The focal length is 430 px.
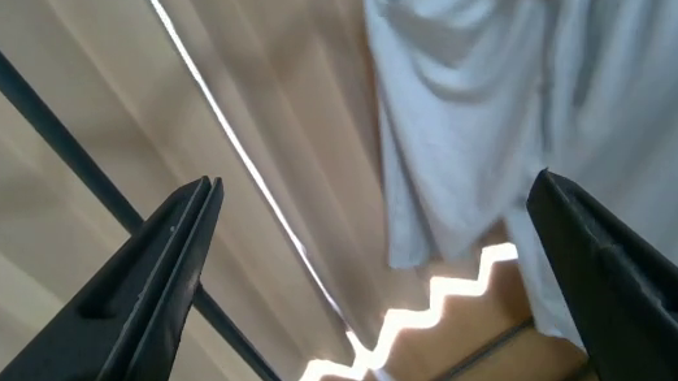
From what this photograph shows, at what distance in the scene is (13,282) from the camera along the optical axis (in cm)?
67.7

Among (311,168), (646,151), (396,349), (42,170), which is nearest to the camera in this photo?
(646,151)

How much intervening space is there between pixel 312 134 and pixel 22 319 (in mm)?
605

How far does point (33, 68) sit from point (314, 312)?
70.6cm

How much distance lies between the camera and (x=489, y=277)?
118.2cm

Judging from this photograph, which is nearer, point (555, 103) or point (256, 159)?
point (555, 103)

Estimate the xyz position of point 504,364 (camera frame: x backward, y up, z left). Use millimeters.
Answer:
(-997, -422, -401)

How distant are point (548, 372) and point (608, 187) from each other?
1.997ft

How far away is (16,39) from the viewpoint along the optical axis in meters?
0.539

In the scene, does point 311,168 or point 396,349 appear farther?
point 396,349

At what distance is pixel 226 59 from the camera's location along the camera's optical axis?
649 mm

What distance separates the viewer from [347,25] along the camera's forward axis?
0.703 metres

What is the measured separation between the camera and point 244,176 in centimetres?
74.4

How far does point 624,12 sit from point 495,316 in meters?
0.867

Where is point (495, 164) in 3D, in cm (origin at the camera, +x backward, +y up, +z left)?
(-65.1, 4.0, -24.2)

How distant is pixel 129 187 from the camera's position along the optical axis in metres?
0.685

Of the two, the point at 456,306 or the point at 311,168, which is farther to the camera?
the point at 456,306

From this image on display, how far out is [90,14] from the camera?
0.566 metres

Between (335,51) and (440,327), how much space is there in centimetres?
77.6

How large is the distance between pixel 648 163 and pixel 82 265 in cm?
84.5

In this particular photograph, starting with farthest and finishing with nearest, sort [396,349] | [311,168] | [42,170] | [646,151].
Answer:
[396,349]
[311,168]
[42,170]
[646,151]

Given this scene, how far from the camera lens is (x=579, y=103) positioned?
0.507m

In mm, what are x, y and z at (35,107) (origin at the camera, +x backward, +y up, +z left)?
(-338, 66, 240)
